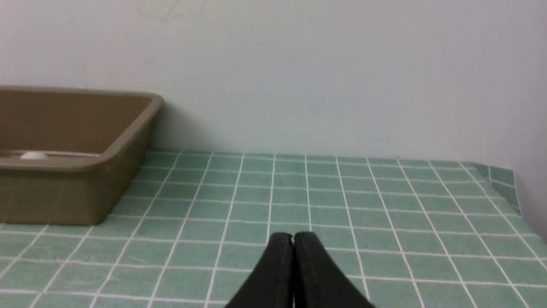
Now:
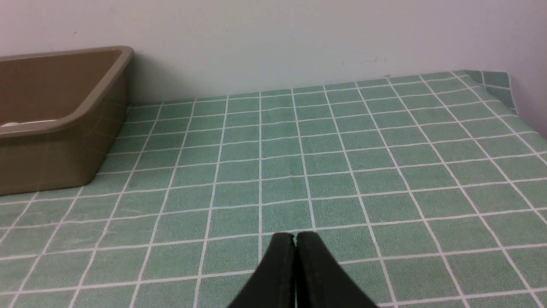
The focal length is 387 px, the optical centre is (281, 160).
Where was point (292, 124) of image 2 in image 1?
[303, 192]
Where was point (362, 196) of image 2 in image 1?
[366, 279]
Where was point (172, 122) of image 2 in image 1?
[187, 173]
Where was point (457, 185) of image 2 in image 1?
[460, 281]
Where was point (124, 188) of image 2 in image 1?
[133, 234]
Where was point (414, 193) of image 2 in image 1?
[417, 283]
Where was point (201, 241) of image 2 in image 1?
[202, 302]
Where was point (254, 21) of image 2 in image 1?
[280, 90]
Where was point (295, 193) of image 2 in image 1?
hidden
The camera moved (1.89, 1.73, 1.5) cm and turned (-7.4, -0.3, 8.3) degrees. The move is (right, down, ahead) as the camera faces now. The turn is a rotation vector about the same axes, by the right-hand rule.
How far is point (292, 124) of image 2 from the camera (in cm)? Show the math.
In image 1: (303, 192)
Lens distortion: small
Without the rotation = (303, 192) rotated by (7.4, 0.3, -8.3) degrees = (306, 138)
Parallax in x = 306 − 292 = 14 px
Pixels from centre = 306 − 281 = 25 px
Depth = (focal length × move right − pixels from centre × move ahead) / parallax = (387 × 1.89 − 25 × 1.5) / 14 = (731.43 − 37.5) / 14 = 693.93 / 14 = 49.6 cm
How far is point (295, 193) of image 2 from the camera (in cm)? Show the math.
In image 1: hidden, so can't triangulate
Estimated depth ≈ 38.6 cm
